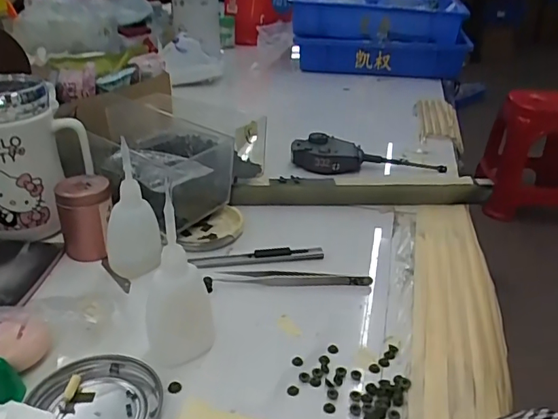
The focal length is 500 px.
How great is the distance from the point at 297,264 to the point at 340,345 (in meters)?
0.10

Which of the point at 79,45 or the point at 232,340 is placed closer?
the point at 232,340

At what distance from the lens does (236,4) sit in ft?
4.25

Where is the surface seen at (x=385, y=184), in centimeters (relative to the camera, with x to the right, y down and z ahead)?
(11.2, -2.6, 53.4)

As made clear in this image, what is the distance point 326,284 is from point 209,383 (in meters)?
0.14

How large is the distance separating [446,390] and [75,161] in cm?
36.7

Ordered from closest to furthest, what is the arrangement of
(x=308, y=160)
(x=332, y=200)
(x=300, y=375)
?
1. (x=300, y=375)
2. (x=332, y=200)
3. (x=308, y=160)

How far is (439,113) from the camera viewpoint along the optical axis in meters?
0.79

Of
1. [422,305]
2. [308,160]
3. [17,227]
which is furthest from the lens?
[308,160]

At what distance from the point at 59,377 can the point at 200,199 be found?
249mm

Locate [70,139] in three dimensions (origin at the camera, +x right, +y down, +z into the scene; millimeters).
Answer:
(-190, -63, 457)

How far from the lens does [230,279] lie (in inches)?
16.40

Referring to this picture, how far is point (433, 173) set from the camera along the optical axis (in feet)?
2.09

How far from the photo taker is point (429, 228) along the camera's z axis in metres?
0.49

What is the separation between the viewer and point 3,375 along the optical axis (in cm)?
29.9

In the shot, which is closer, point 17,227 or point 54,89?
point 17,227

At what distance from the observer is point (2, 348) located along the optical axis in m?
0.32

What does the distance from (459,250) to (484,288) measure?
49 mm

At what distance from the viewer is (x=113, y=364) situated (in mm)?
329

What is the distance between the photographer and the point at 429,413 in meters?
0.30

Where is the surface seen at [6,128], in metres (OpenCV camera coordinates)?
(-0.222, -0.066, 0.408)

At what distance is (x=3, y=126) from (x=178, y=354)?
0.775ft
